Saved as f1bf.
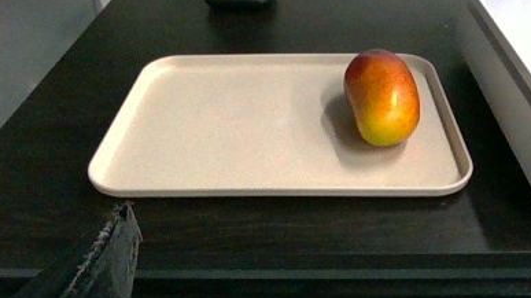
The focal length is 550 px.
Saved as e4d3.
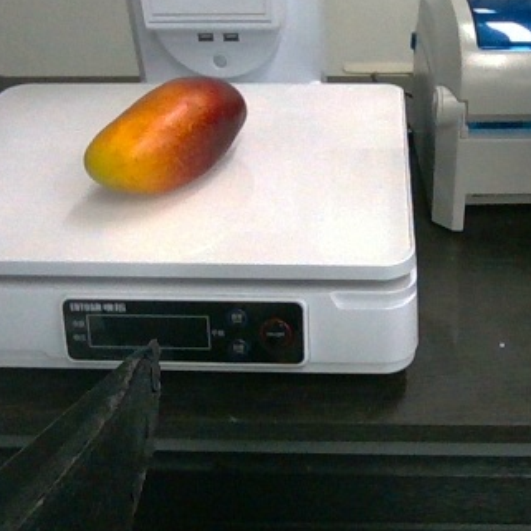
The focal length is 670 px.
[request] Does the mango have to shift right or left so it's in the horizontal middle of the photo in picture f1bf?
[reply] left
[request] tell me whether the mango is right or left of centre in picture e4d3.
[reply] left
